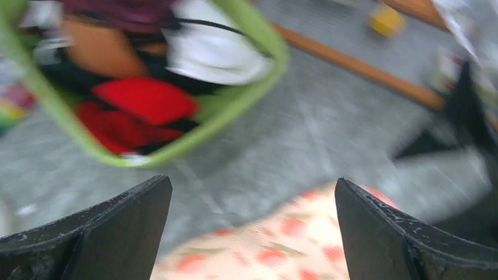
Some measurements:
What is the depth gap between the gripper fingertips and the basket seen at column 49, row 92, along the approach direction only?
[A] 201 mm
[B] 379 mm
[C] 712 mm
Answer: [A] 201 mm
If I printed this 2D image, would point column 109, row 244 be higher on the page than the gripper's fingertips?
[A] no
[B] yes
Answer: [A] no
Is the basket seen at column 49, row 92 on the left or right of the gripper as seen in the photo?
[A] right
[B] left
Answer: [B] left
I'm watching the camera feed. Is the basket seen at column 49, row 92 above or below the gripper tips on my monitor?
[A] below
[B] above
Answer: [B] above
